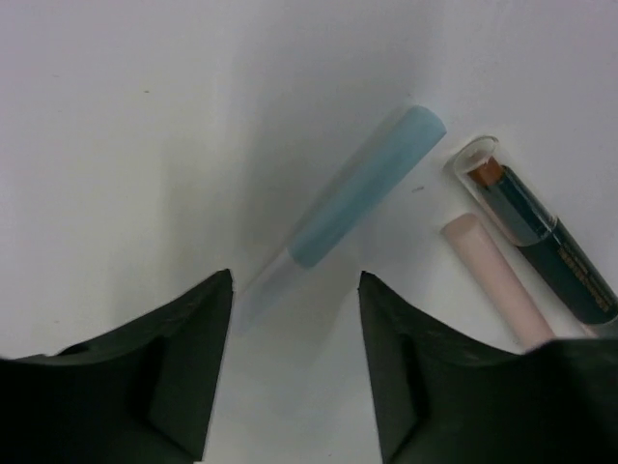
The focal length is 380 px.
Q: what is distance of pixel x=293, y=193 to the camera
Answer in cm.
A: 14.1 centimeters.
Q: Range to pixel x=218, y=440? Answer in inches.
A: 9.6 inches.
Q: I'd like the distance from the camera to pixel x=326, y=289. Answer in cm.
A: 16.4 centimeters.
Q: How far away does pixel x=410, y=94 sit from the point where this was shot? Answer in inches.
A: 4.6 inches.
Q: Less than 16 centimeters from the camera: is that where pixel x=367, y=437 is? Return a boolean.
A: False
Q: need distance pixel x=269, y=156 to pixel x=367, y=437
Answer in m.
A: 0.179 meters.
